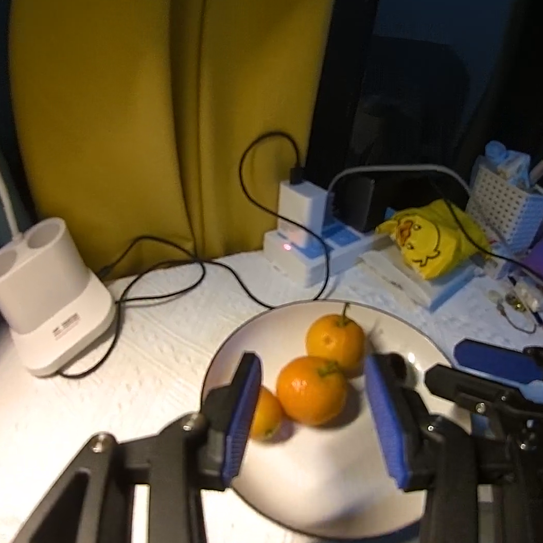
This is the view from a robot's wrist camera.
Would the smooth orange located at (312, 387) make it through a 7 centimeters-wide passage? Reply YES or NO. YES
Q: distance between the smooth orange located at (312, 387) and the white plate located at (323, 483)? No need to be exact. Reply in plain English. Roughly 6 centimeters in a straight line.
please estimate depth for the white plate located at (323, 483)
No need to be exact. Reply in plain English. It's roughly 16 centimeters from the lens.
